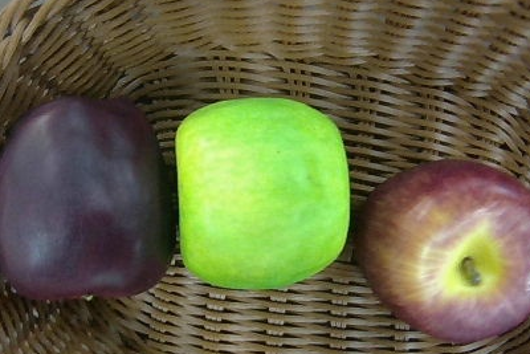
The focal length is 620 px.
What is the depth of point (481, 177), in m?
0.245
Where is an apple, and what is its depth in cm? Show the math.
Location: (452, 237)
Edge pixels: (416, 167), (500, 334)
Size in the image = √((500 - 416)² + (334 - 167)²) = 187 px
Real size ≈ 7.6 cm
Depth = focal length × real size / size in the image = 620 × 7.6 / 187 = 25.2 cm
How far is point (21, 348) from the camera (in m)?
0.264
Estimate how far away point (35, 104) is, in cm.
26.1
